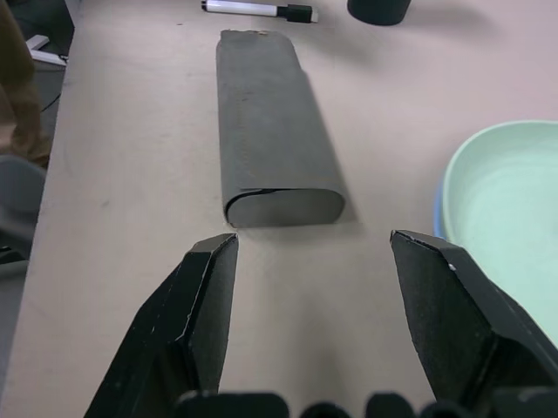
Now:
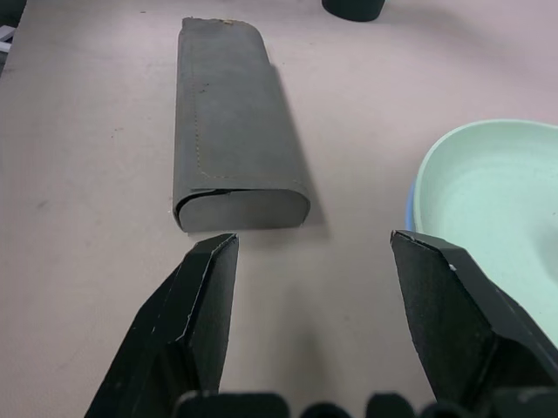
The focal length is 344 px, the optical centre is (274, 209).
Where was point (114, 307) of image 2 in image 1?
hidden
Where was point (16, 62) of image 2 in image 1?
[73, 76]
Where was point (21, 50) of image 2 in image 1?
[77, 65]
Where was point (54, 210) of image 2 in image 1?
[115, 209]
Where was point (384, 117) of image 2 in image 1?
[411, 119]
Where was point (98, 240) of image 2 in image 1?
[155, 236]
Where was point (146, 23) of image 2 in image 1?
[184, 35]
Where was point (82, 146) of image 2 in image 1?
[134, 152]
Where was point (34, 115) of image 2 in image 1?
[91, 124]
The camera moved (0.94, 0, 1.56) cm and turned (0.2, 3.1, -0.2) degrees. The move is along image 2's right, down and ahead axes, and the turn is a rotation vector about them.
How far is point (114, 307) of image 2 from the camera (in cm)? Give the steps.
Same point in image 1: hidden, so can't triangulate
Estimated depth ≈ 13.4 cm
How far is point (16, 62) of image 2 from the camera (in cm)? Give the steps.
Same point in image 1: (73, 76)
Lens distortion: small
Without the rotation = (73, 76) rotated by (-0.2, -3.1, 0.2) degrees = (48, 72)
Shift in x = 48 − 16 = 32 px
Pixels from centre = 48 − 274 = -226 px
Depth = (focal length × move right − pixels from centre × move ahead) / shift = (344 × 0.94 − (-226) × 1.56) / 32 = (323.36 − (-352.56)) / 32 = 675.92 / 32 = 21.1 cm
